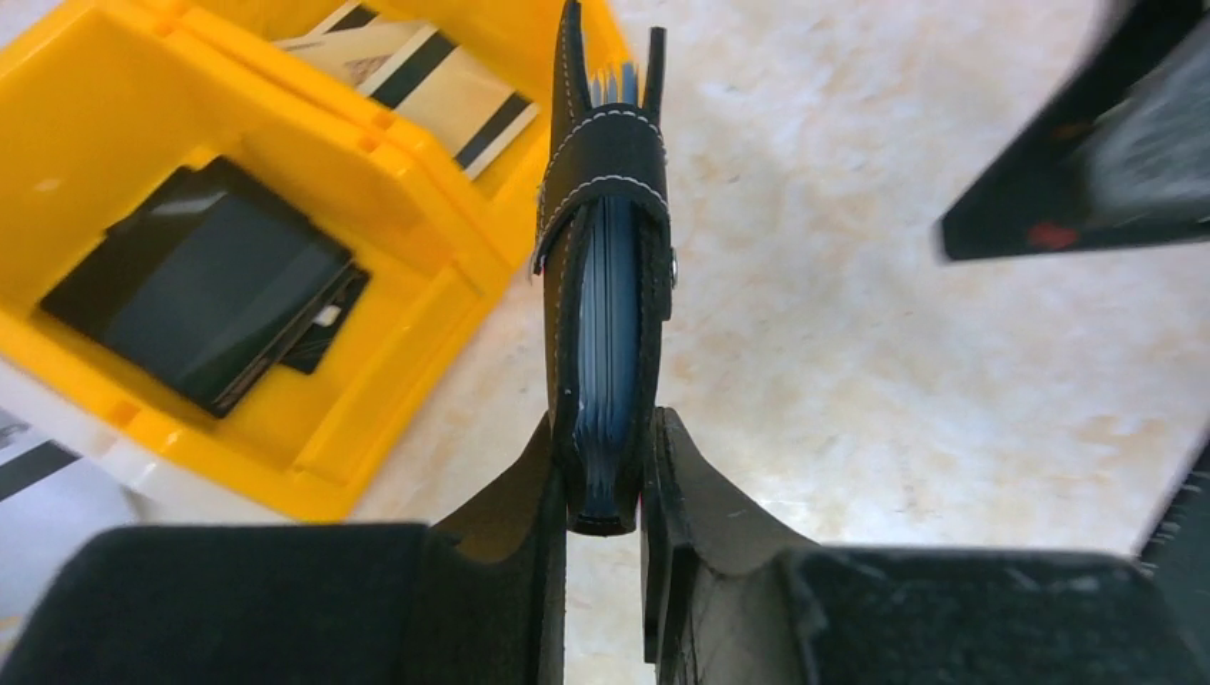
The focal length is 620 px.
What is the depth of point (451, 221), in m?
0.231
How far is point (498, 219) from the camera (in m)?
0.246
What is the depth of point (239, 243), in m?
0.268
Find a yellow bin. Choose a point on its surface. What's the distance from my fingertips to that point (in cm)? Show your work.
Where the fingertips would meet: pixel (615, 423), depth ≈ 14.9 cm
Yellow bin: pixel (136, 93), depth ≈ 24.2 cm
Ahead = object depth − fingertip depth = 24.2 − 14.9 = 9.3 cm
Right of the fingertips ≈ -19.0 cm
Down from the fingertips ≈ -11.8 cm
Distance = √(ahead² + right² + down²) = √(9.3² + (-19.0)² + (-11.8)²) = 24.2 cm
